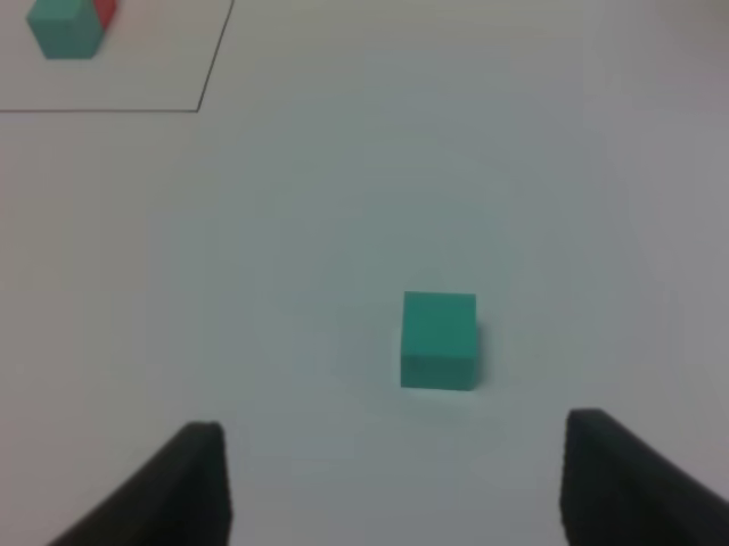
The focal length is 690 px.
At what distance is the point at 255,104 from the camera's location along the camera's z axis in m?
0.54

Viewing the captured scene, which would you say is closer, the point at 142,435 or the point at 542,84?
the point at 142,435

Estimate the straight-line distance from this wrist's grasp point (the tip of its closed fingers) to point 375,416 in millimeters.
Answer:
266

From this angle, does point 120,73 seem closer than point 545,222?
No

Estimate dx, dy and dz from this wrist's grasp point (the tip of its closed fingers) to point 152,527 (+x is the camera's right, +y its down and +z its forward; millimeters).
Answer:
(-29, 1, -35)

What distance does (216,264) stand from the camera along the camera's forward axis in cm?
44.9

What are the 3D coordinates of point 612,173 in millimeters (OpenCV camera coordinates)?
(170, -70, 486)

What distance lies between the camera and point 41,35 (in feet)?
1.86

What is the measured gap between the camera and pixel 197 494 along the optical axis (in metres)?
0.10

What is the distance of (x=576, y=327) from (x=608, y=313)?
0.87 inches

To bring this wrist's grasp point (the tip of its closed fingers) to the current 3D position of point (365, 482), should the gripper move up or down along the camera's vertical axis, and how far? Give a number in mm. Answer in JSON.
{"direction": "down", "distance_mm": 78}

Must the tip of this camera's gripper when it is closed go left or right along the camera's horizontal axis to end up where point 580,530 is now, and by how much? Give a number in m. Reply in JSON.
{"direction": "right", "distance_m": 0.031}

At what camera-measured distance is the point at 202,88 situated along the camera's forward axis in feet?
1.82

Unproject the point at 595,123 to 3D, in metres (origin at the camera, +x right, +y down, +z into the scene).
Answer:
(0.169, -0.112, 0.517)

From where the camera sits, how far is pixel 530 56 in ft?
1.86

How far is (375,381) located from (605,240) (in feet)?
0.59

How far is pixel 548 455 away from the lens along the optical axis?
1.201ft

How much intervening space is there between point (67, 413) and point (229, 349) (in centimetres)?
9.3

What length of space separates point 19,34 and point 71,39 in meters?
0.07

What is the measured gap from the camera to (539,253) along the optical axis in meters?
0.45

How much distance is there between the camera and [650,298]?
0.42 metres

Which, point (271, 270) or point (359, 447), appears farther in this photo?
point (271, 270)

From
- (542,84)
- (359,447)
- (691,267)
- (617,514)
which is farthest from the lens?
(542,84)

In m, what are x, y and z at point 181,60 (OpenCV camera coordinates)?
(-0.153, -0.176, 0.576)

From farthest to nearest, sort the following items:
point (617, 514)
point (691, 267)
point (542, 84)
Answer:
1. point (542, 84)
2. point (691, 267)
3. point (617, 514)

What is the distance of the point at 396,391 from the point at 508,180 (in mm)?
182

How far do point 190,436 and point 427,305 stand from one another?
0.919ft
